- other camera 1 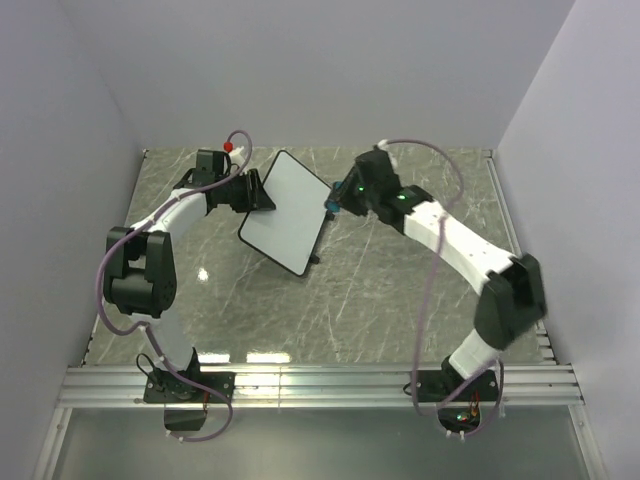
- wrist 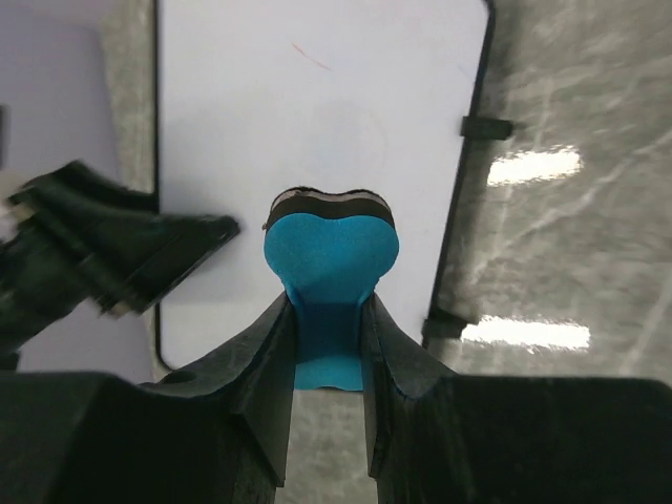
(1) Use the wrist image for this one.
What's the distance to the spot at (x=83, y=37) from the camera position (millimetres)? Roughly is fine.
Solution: 645 mm
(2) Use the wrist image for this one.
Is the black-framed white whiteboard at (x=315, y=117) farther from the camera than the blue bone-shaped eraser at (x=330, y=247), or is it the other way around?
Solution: the black-framed white whiteboard
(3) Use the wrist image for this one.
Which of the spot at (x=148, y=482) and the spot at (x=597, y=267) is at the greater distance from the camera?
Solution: the spot at (x=597, y=267)
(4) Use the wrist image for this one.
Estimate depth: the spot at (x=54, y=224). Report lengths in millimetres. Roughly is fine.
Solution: 239 mm
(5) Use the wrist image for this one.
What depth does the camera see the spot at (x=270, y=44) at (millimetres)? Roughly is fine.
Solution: 247 mm
